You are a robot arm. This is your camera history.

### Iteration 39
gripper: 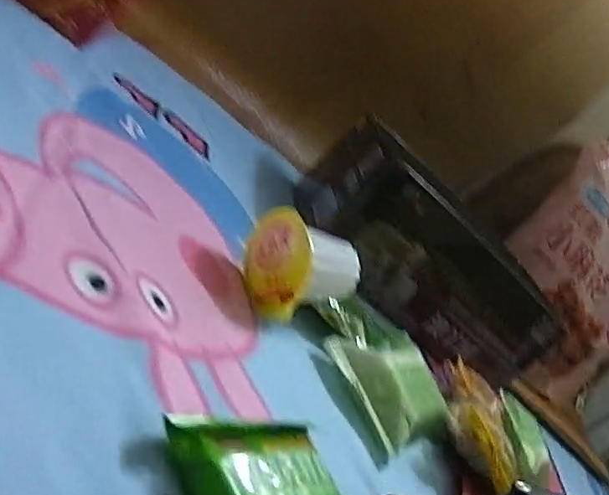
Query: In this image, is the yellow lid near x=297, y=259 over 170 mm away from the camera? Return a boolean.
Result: True
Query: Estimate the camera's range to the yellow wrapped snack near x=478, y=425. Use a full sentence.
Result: Along the camera's viewing axis, the yellow wrapped snack near x=478, y=425 is 309 mm out.
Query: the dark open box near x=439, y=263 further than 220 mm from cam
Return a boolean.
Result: True

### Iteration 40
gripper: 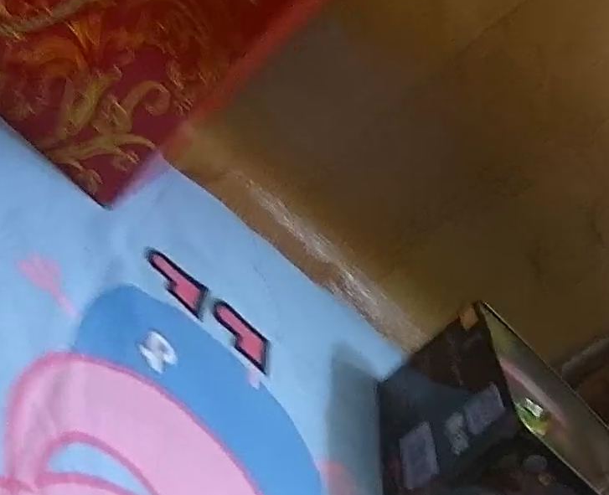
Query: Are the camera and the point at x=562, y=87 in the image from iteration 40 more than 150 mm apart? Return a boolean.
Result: True
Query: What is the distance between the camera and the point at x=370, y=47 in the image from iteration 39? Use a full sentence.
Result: In camera coordinates, the point at x=370, y=47 in the image from iteration 39 has a depth of 515 mm.

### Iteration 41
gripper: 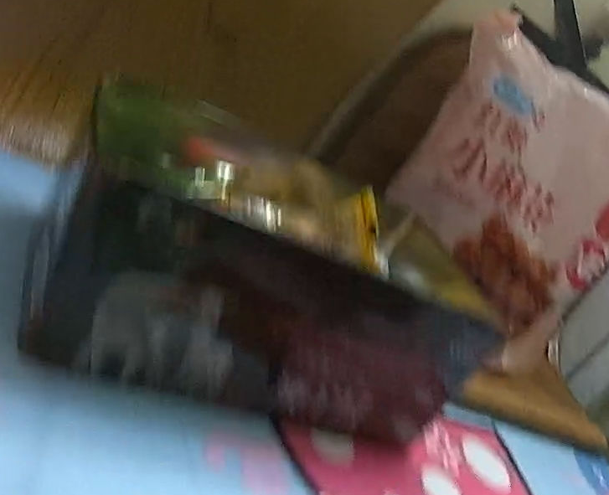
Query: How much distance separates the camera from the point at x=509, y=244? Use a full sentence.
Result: The point at x=509, y=244 sits 421 mm from the camera.
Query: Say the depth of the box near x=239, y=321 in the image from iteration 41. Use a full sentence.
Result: From the lens, the box near x=239, y=321 in the image from iteration 41 is about 226 mm away.
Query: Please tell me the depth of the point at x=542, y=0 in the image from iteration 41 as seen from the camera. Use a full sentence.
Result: The camera sees the point at x=542, y=0 in the image from iteration 41 at a depth of 436 mm.
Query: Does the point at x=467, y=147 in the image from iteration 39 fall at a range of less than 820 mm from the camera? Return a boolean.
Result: True
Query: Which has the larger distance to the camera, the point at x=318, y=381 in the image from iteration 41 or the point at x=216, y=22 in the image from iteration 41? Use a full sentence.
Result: Comparing the point at x=318, y=381 in the image from iteration 41 with the point at x=216, y=22 in the image from iteration 41, the object at greater depth is the point at x=216, y=22 in the image from iteration 41.
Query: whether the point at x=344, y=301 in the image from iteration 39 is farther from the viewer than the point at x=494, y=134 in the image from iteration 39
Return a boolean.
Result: False
